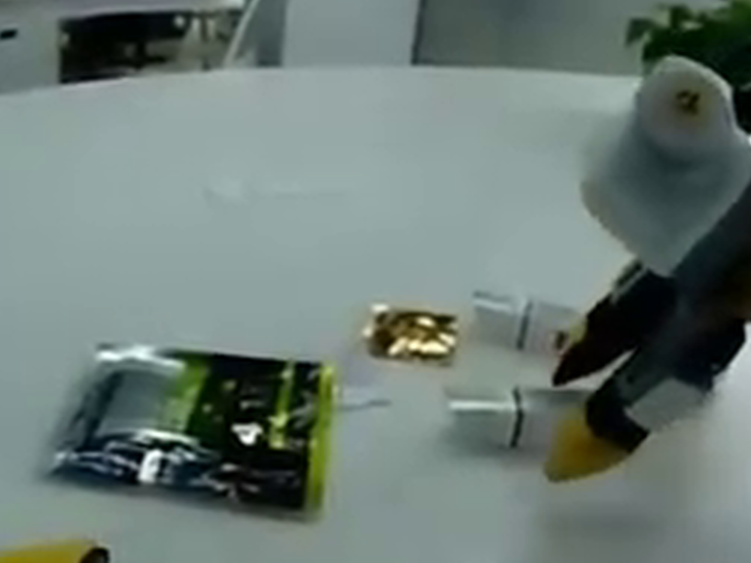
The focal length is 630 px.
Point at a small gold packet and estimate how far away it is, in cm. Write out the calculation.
Location: (400, 332)
Opposite edges: (364, 329), (456, 340)
Apparent span = sqrt((456 - 364)**2 + (340 - 329)**2) = 93 px
Physical span ~ 6.5 cm
Distance from the camera = focal length * physical span / apparent span = 630 * 6.5 / 93 = 44.0 cm
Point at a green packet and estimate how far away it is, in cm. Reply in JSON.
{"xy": [189, 421], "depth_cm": 32.1}
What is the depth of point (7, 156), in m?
0.61
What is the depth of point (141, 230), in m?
0.51
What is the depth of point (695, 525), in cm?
31.4
